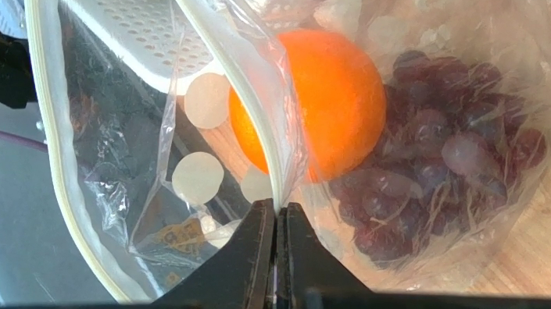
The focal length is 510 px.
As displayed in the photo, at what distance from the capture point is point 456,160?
0.261 meters

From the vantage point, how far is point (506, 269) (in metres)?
0.296

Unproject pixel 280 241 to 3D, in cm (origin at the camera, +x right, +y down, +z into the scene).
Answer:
(0.1, 1.9, 11.1)

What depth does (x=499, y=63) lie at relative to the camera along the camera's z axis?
27.5cm

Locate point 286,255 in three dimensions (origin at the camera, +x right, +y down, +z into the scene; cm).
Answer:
(0.2, 2.0, 10.1)

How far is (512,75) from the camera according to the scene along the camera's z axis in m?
0.273

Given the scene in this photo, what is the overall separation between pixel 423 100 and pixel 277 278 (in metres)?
0.199

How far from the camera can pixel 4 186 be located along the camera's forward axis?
712mm

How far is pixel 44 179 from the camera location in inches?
25.00

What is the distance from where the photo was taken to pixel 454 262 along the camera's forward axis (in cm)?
30.0

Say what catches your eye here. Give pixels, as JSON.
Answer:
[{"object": "zipper", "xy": [274, 173]}]

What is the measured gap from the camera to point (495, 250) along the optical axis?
298 mm

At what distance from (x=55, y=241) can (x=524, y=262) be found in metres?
0.548

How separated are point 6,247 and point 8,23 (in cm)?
32.1

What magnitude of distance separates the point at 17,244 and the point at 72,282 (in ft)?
0.478
